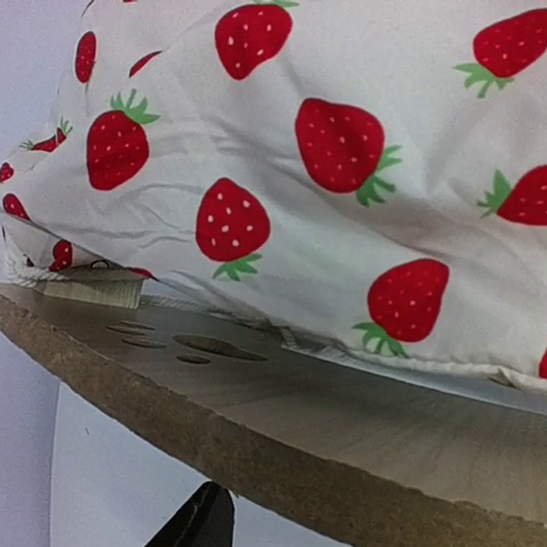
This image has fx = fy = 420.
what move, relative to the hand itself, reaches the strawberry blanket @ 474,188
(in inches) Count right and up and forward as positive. [0.9, 2.9, 0.2]
